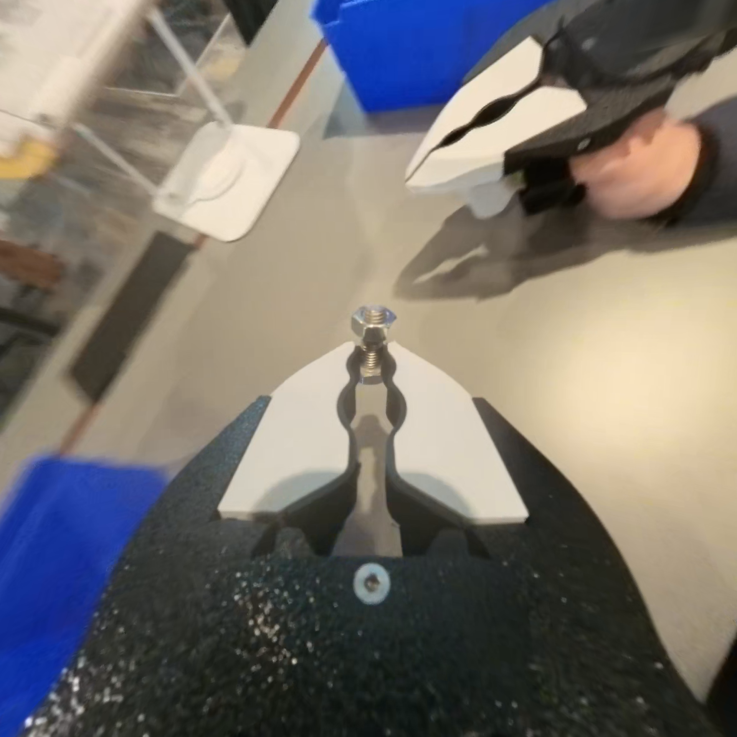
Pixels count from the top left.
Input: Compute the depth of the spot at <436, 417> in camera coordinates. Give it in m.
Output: 0.089 m
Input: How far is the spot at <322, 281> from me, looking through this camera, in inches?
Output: 12.9 in
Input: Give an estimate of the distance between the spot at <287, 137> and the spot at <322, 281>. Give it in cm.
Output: 23.2 cm
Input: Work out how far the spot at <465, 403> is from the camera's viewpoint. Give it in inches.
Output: 3.7 in
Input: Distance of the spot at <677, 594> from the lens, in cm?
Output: 17.8 cm
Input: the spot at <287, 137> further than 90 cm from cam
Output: nope
